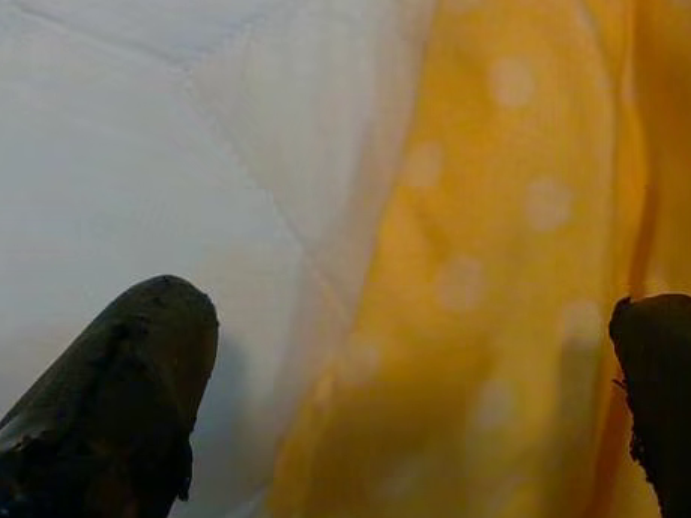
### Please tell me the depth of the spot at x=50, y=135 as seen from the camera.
approx. 0.137 m

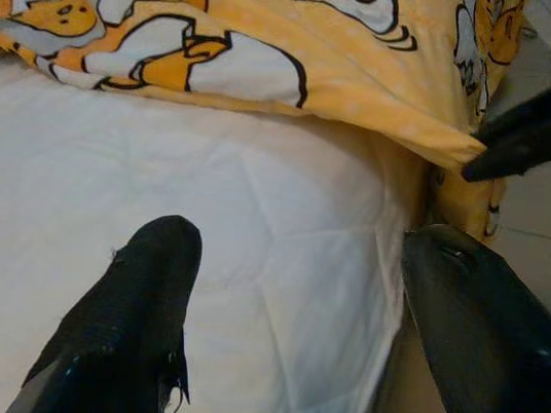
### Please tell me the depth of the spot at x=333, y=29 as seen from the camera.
approx. 0.387 m

